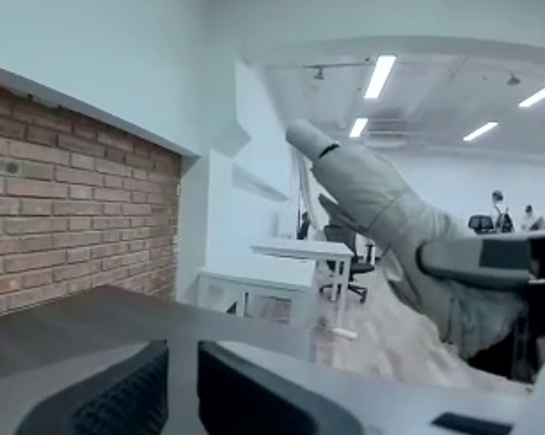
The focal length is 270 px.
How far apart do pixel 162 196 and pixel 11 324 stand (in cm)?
102.1

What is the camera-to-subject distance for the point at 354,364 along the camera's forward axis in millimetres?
2058

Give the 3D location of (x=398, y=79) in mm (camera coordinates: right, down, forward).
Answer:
(2292, -2309, 4449)

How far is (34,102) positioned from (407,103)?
6.401 m

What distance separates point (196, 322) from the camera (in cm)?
76.8

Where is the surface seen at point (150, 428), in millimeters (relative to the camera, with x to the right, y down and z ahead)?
(-40, 82, 79)

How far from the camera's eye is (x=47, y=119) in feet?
2.061

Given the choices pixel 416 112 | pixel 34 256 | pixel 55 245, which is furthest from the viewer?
pixel 416 112

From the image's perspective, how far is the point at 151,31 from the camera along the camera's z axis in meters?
0.978

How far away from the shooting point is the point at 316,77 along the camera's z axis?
143.86 inches

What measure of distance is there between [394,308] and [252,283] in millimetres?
2850

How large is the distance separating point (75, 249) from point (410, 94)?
6041 mm

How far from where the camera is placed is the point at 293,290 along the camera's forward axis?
1.359 meters

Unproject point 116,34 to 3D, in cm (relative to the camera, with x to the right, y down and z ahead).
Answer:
(-53.4, -70.1, 75.6)

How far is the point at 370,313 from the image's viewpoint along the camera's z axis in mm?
3265

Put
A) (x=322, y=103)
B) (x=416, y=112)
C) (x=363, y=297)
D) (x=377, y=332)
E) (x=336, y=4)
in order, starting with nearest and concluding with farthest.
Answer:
(x=336, y=4) → (x=377, y=332) → (x=363, y=297) → (x=322, y=103) → (x=416, y=112)

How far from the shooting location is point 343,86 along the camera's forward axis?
4469mm

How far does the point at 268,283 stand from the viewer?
54.39 inches

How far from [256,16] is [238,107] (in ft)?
2.268

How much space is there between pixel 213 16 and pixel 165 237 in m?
1.588

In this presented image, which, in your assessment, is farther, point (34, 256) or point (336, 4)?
point (336, 4)

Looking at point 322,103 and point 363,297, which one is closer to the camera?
point 363,297

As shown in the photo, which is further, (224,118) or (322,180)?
(224,118)
